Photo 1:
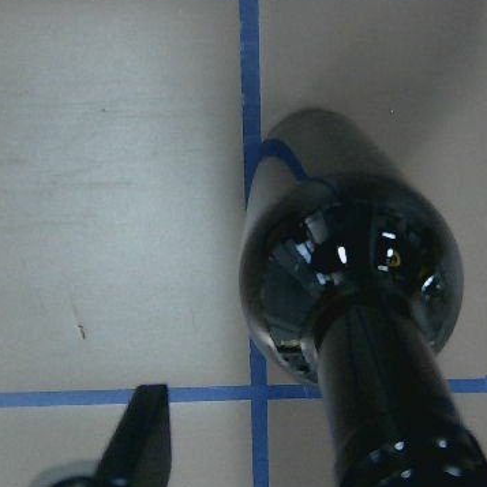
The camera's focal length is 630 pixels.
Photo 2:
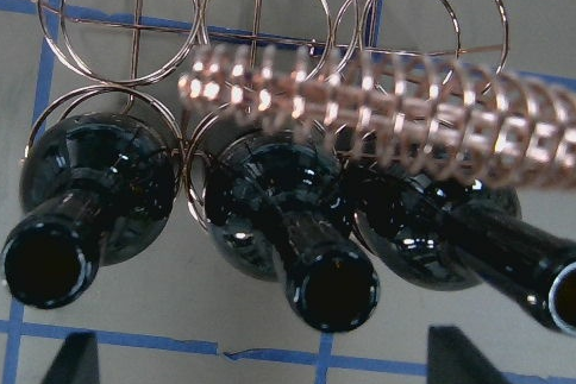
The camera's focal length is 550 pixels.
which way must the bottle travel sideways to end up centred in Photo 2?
right

